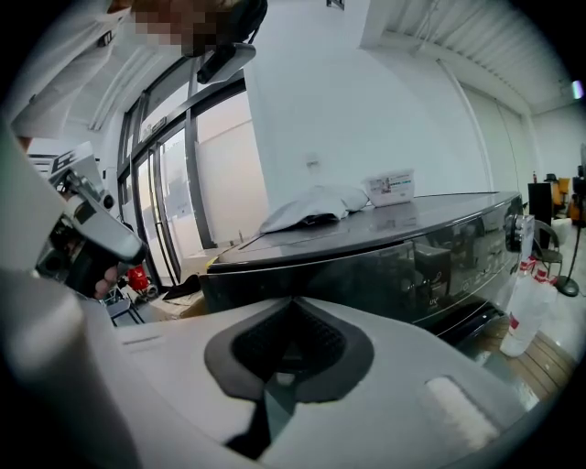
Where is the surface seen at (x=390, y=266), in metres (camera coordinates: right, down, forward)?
(0.085, 0.031, 0.103)

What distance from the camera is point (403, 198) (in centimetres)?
32.2

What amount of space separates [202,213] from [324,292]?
1.671 metres

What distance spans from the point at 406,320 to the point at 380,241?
0.088 m

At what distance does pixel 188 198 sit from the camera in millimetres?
1410

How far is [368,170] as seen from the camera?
84.7 cm

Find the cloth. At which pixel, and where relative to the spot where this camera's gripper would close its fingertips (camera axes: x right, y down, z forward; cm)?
(311, 206), offset (4.9, -10.3, 17.9)

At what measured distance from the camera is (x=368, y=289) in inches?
4.15

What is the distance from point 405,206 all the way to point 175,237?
2240 millimetres

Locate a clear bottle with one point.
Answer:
(518, 315)

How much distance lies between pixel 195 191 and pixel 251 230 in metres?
0.816

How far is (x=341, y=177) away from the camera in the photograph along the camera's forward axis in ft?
2.906

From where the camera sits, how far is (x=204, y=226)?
141.9 cm

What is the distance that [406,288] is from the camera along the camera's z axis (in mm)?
100

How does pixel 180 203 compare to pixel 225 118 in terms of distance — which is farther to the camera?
pixel 180 203

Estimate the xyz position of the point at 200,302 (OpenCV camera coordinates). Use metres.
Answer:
(-0.578, 0.460, 0.729)

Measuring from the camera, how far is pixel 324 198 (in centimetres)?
29.4

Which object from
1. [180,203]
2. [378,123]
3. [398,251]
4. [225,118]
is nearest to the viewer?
[398,251]

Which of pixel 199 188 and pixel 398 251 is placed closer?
pixel 398 251

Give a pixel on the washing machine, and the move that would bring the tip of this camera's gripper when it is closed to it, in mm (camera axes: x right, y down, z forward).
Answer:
(393, 253), offset (94, -33, -4)
